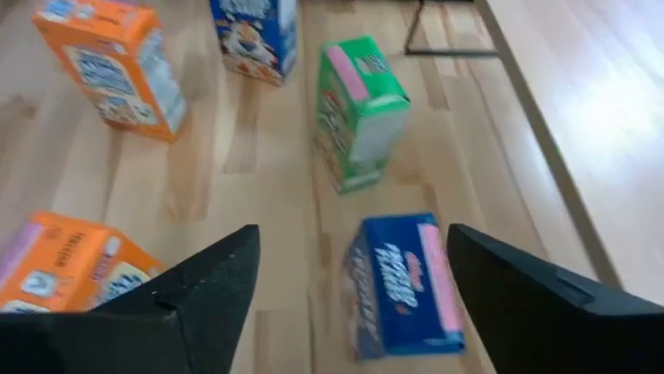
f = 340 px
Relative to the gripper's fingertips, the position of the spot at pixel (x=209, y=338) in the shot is lower.
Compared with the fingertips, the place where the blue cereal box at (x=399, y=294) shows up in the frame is lower.
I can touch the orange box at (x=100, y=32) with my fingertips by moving 17 cm left, 7 cm up and 16 cm forward.
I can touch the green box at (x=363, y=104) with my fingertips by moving 1 cm right, 3 cm up and 13 cm forward.
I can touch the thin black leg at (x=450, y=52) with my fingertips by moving 15 cm right, 6 cm up and 38 cm forward.
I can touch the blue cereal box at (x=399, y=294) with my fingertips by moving 2 cm right, 5 cm down and 4 cm forward.
